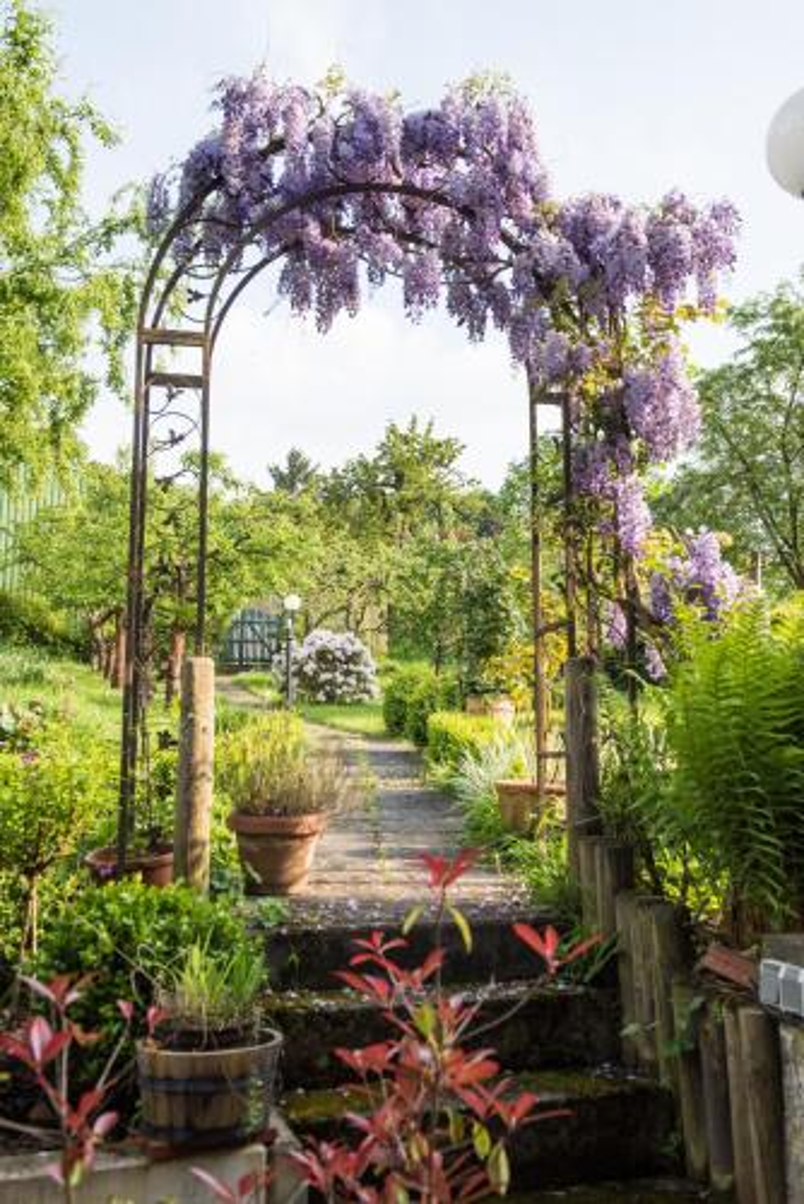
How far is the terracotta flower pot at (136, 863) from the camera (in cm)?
460.2
